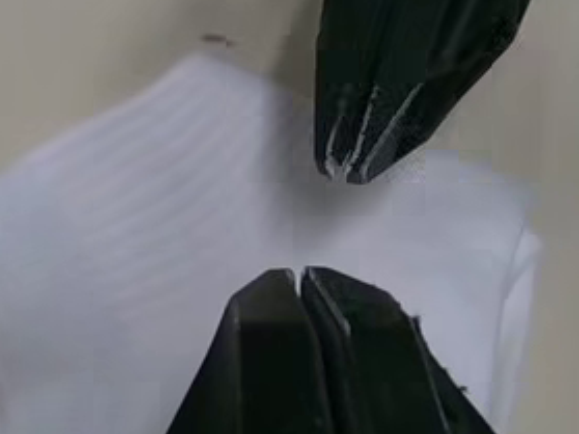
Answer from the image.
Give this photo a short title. Gripper Over White Cloth
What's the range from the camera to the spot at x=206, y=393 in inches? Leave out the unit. 2.9
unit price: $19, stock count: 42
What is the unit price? The unit price is $19.
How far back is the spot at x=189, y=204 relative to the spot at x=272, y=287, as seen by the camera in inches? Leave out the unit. 3.3
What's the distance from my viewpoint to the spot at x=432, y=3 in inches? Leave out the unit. 5.5
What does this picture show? Dark gripper fingers reach in from the top and bottom over a white, cloth-like item on a beige surface.
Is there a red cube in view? No, there isn't.
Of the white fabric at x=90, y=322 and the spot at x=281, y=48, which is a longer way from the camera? spot at x=281, y=48
